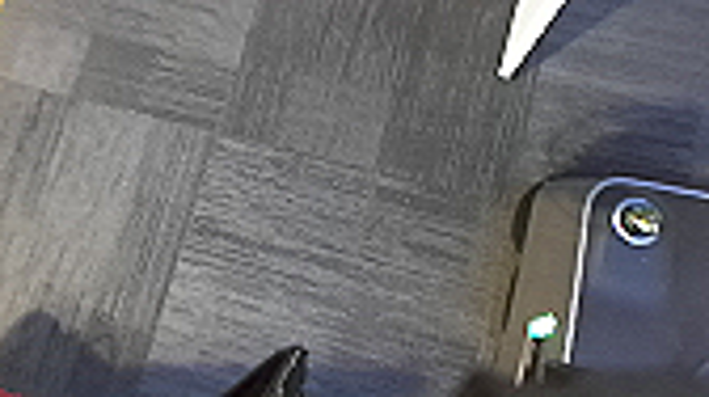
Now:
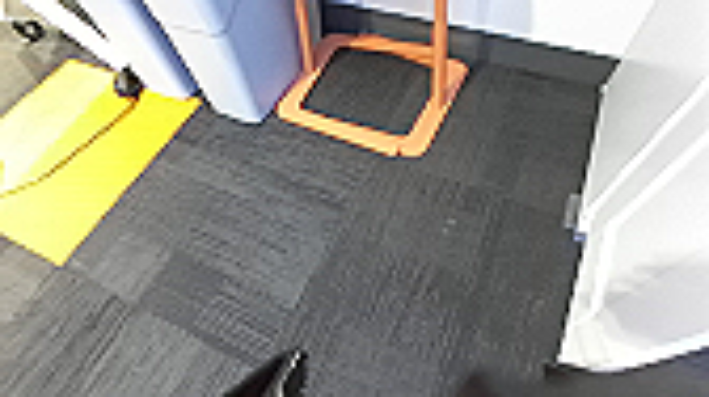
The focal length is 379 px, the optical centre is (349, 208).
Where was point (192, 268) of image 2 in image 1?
[117, 47]
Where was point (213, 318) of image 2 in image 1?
[158, 95]
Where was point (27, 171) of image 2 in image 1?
out of view
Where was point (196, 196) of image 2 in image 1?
out of view
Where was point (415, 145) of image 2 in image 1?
out of view
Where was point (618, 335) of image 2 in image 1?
out of view
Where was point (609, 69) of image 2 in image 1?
out of view
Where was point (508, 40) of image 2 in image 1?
out of view
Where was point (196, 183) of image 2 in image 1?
out of view
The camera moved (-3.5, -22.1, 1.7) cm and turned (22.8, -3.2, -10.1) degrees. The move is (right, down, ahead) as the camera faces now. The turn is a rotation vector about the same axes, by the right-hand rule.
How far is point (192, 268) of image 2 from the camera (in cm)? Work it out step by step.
Same point in image 1: (117, 47)
Lens distortion: small
Corrected for the turn = (117, 47) rotated by (-22.8, 3.2, 10.1) degrees = (181, 177)
Parallax in y = 177 - 268 = -91 px
Pixels from centre = 177 - 208 = -31 px
Depth = (focal length · move down - pixels from centre · move ahead) / parallax = (379 · (-22.1) - (-31) · 1.7) / (-91) = (-8375.9 - (-52.7)) / (-91) = -8323.2 / (-91) = 91.5 cm
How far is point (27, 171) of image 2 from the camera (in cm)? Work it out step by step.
Same point in image 1: out of view, so can't triangulate
Depth ≈ 109.7 cm
